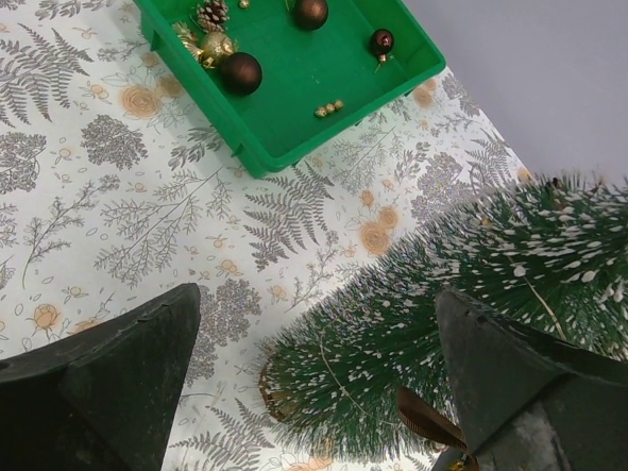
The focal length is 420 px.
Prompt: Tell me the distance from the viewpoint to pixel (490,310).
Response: 11.4 centimetres

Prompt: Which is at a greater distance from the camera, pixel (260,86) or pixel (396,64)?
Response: pixel (396,64)

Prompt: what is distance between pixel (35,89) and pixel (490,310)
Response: 46.3 centimetres

